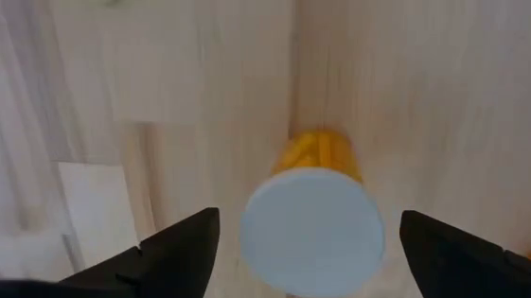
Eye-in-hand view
- Depth reading at the white cap (millimeters)? Reply in plain English.
- 69 mm or so.
- Could a parallel gripper set to 19 mm close around the white cap?
- no
